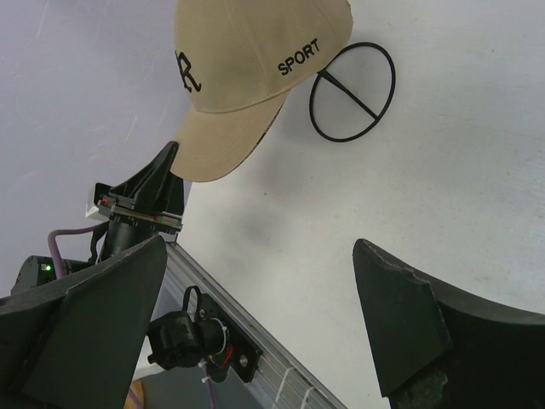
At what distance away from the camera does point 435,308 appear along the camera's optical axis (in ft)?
0.251

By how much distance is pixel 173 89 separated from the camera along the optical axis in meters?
0.727

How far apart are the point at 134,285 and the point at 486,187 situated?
0.364 m

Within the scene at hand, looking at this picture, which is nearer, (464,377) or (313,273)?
(464,377)

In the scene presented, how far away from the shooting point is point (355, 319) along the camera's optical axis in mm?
446

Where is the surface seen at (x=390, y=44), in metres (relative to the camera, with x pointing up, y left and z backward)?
(0.222, -0.158, -0.445)

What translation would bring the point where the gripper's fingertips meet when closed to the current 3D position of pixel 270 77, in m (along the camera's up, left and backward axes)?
(0.141, -0.004, -0.165)

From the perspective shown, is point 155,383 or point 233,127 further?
point 155,383

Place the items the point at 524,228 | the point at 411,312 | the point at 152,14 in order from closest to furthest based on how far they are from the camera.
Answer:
the point at 411,312, the point at 524,228, the point at 152,14

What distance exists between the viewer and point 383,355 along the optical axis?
0.111m

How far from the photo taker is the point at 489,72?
1.172 feet

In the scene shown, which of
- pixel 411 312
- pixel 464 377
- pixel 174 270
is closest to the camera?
pixel 464 377

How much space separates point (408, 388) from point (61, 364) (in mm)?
89

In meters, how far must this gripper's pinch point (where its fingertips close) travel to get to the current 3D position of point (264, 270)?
0.442

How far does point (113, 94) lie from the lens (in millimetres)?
659

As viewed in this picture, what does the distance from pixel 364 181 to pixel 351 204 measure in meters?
0.037

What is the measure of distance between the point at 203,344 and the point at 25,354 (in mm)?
553

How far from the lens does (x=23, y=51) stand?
55.2cm

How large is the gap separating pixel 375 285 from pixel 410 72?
0.390 metres

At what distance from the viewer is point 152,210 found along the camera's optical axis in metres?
0.366

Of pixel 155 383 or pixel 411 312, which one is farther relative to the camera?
pixel 155 383

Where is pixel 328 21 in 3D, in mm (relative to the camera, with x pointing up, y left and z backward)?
(175, -52, -308)

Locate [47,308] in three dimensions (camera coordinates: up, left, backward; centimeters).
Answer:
(-2.2, 5.0, -7.3)

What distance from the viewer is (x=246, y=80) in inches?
12.54

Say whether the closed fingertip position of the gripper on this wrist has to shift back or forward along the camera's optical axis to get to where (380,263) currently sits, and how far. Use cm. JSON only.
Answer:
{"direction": "back", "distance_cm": 3.5}

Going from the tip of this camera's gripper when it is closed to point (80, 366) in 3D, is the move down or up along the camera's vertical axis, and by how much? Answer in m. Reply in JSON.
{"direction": "down", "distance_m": 0.024}

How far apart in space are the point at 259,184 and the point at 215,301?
0.252 meters
